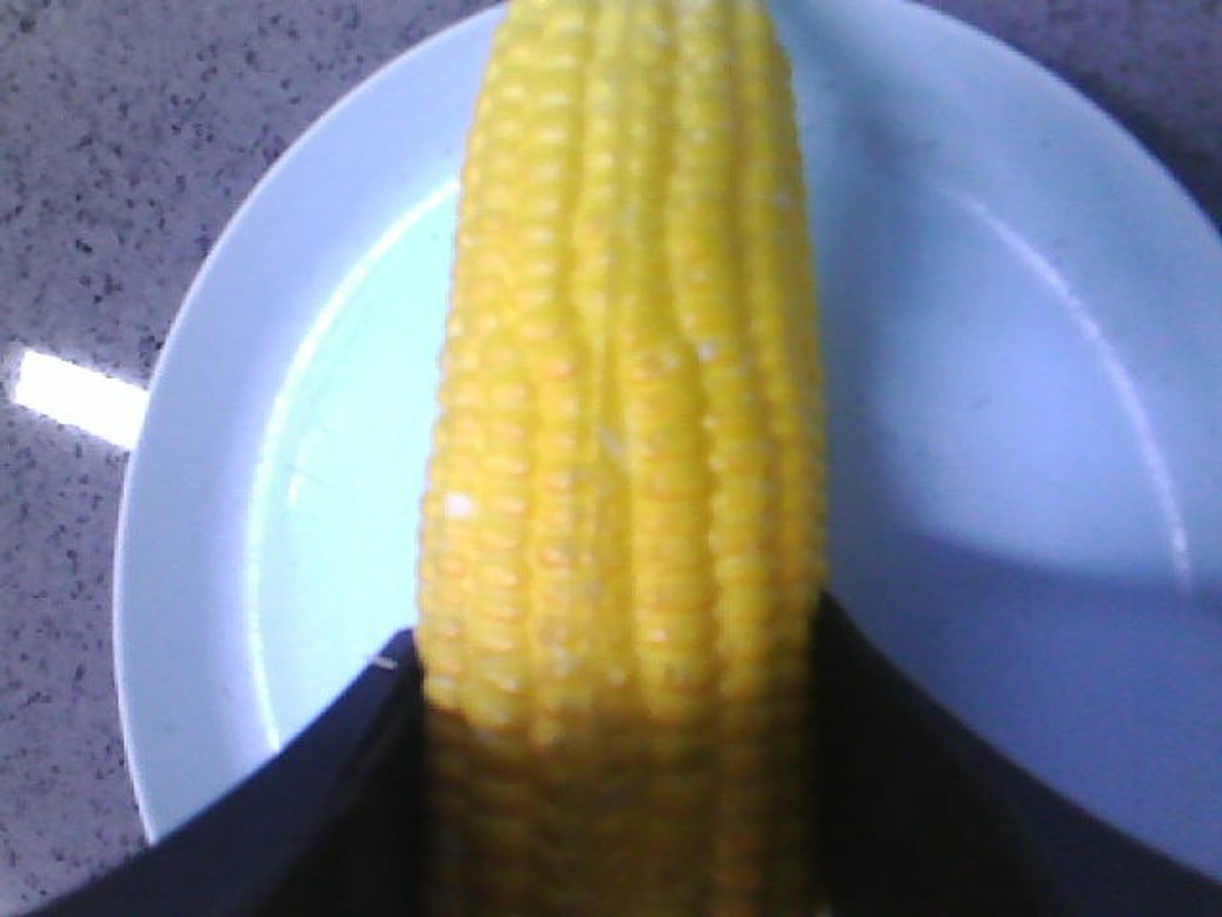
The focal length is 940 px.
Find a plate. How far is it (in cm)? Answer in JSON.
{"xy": [1020, 272], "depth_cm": 12.3}
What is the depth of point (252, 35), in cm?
19.9
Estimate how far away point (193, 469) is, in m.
0.179
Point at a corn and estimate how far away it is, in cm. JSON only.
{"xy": [621, 535], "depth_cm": 9.4}
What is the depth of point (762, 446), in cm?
9.8
